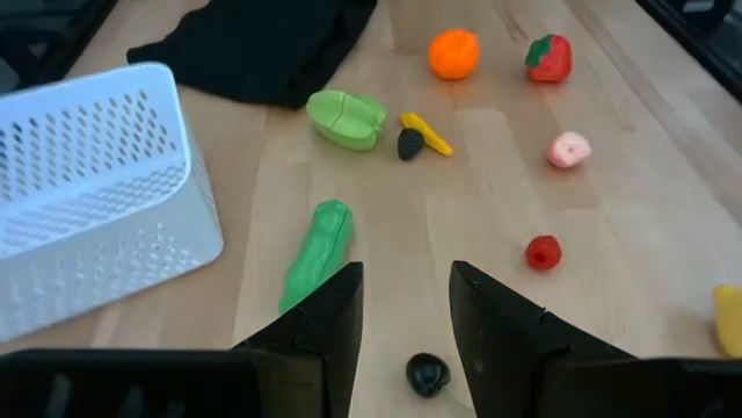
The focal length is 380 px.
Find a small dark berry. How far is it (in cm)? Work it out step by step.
Pixel: (410, 141)
Edge pixels: (410, 128), (410, 158)
Apparent span = 158 − 128 = 30 px
Real span ≈ 2.7 cm
Distance = focal length × real span / apparent span = 380 × 2.7 / 30 = 34.2 cm
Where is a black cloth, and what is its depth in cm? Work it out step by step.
Pixel: (256, 51)
Edge pixels: (128, 53), (347, 53)
Apparent span = 347 − 128 = 219 px
Real span ≈ 24.3 cm
Distance = focal length × real span / apparent span = 380 × 24.3 / 219 = 42.2 cm
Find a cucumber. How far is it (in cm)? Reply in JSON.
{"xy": [318, 261], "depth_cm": 24.5}
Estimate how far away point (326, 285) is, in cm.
8.7
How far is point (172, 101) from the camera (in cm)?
29.7
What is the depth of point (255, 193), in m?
0.315
